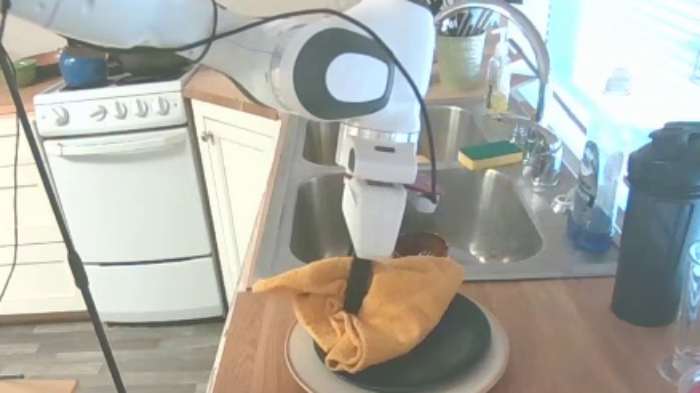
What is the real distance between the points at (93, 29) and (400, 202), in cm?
32.5
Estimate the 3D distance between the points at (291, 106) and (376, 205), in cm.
13.1
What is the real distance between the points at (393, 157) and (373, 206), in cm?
5.7
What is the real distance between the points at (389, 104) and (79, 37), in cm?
30.7
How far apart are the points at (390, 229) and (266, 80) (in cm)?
20.0
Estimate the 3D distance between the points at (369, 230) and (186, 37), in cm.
26.6
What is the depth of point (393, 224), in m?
0.629
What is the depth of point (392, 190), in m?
0.627
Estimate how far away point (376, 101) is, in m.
0.606
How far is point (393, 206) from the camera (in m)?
0.625
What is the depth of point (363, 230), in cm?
63.2
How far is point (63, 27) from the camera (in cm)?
47.8
